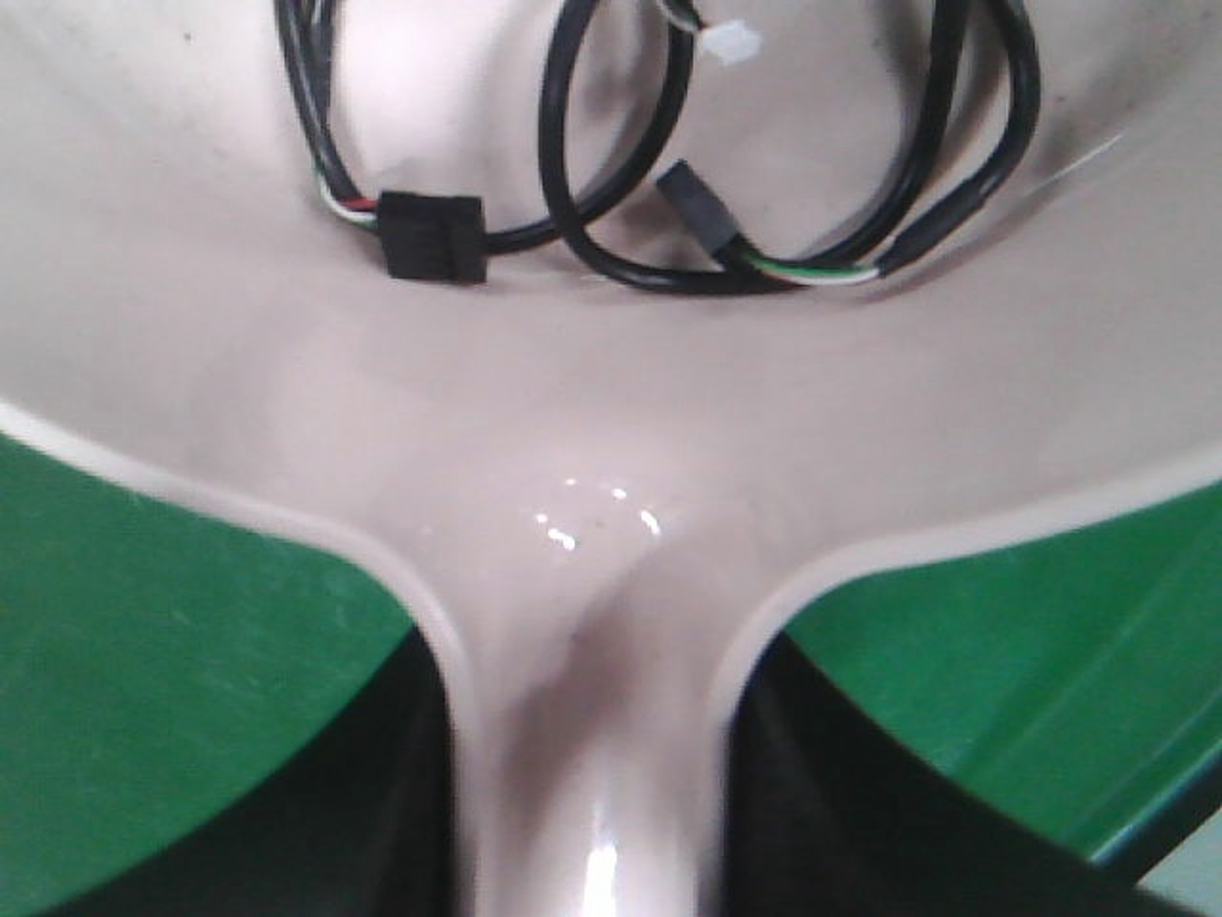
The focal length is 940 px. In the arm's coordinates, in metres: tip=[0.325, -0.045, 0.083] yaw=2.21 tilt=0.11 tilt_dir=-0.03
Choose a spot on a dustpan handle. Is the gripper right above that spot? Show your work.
Dustpan handle: pixel (583, 767)
Where the gripper would land: (590, 652)
Error right in the picture ≈ 0.000 m
Error up in the picture ≈ 0.006 m (measured parallel to the ground, though from here the point appears below the landing spot)
Picture right, in the arm's axes = (cos(yaw), sin(yaw)) = (cos(2.21), sin(2.21)) = (-0.597, 0.803)
Picture up, in the arm's axes = (-sin(yaw), cos(yaw)) = (-0.803, -0.597)
Move = error right × picture right + error up × picture up = 0.000 × (-0.597, 0.803) + 0.006 × (-0.803, -0.597) = (-0.005, -0.004) m
Target = tip + move = (0.325, -0.045) + (-0.005, -0.004) = (0.320, -0.049) m
Distance to move = √((-0.005)² + (-0.004)²) = 0.006 m
Lined up (within 0.02 m)? 0.006 < 0.02, so yes
